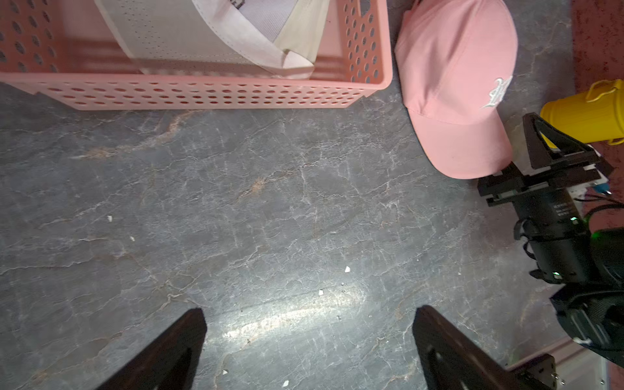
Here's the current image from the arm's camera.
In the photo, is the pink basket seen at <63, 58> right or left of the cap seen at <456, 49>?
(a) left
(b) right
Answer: (a)
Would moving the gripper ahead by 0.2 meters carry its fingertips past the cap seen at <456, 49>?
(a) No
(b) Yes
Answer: (a)
